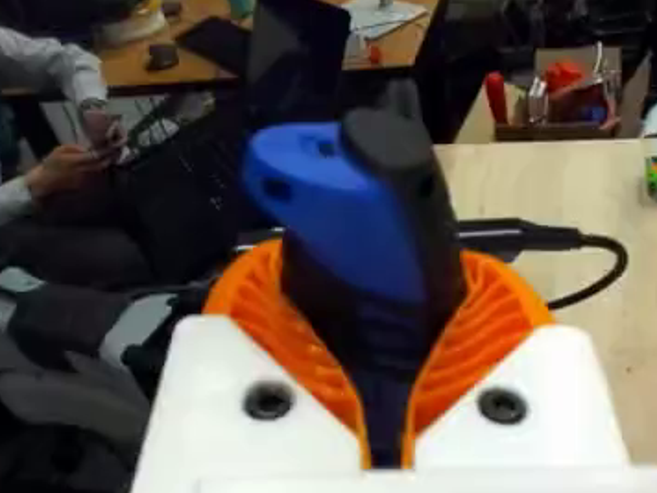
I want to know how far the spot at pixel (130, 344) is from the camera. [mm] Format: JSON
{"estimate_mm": 416}
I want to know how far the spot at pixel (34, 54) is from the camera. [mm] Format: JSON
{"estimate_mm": 1573}
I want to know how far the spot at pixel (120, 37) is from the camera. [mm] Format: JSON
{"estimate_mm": 1772}
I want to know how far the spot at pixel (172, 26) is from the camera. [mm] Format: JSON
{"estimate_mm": 1771}
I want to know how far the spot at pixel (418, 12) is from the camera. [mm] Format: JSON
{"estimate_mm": 1472}
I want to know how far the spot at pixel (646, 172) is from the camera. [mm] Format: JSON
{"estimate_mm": 721}
